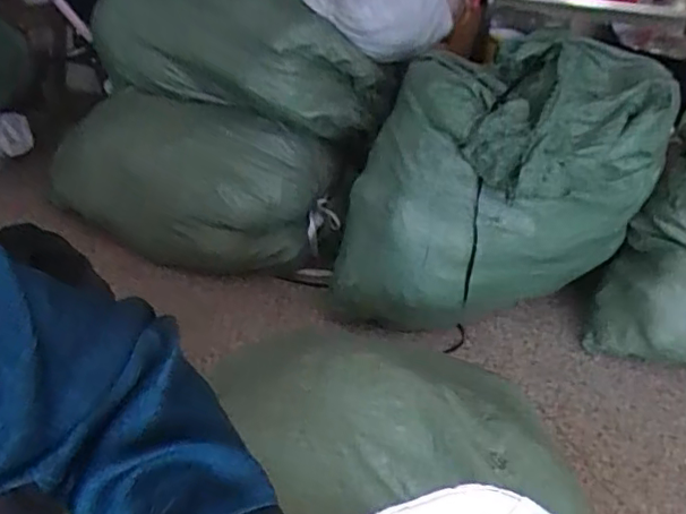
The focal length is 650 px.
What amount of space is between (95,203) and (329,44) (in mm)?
783

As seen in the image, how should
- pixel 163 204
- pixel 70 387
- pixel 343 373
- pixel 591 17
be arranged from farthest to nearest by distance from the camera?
pixel 591 17 > pixel 163 204 > pixel 343 373 > pixel 70 387

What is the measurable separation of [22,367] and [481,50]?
80.39 inches

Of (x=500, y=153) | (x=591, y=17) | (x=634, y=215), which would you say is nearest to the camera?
(x=500, y=153)

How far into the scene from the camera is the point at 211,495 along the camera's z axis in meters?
0.313

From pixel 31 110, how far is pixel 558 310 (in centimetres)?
165.9

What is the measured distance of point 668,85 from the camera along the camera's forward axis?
128.9 cm

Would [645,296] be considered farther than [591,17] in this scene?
No

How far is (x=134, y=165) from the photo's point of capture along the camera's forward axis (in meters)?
1.757

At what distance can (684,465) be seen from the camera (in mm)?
1200

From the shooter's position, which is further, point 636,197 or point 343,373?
point 636,197

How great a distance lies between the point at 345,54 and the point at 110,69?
2.263ft

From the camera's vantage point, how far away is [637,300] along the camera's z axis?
136.9 centimetres

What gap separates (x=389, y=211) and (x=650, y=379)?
2.232 feet

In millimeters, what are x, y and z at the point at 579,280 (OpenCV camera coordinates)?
(549, 54, 1501)

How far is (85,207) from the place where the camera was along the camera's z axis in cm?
181.5

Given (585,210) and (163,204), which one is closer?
(585,210)

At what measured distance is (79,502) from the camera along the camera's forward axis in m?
0.317

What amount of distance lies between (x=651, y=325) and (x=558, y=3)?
45.62 inches

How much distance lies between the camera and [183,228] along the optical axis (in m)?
1.585

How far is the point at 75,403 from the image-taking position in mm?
310

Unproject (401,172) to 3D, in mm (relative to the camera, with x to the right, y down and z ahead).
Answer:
(123, -178, 1363)

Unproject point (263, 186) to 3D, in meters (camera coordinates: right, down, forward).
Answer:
(-0.194, -0.172, 1.568)
